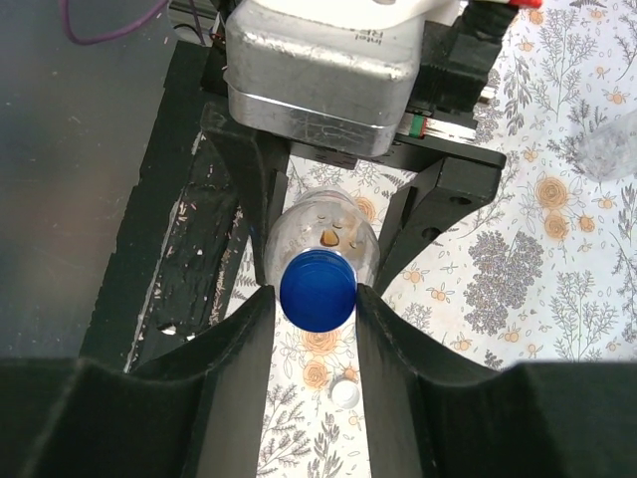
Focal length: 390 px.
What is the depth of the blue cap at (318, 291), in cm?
15.2
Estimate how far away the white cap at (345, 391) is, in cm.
41.7
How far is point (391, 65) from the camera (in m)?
0.078
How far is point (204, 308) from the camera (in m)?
0.442
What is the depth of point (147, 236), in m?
0.443
